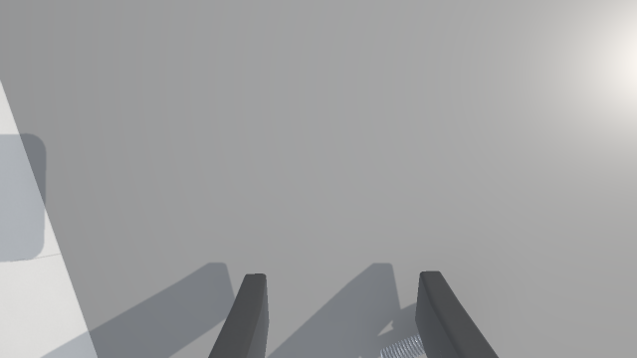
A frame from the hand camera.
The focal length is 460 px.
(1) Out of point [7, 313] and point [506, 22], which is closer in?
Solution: point [506, 22]
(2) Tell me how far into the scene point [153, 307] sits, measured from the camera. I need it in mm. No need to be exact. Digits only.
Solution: 190
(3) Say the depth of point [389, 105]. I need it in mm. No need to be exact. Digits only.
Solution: 169
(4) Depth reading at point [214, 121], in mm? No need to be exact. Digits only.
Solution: 177
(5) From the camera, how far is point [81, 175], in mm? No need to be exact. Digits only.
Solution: 186
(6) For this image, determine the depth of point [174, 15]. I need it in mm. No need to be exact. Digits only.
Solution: 174
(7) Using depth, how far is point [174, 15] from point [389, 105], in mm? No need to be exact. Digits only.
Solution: 88
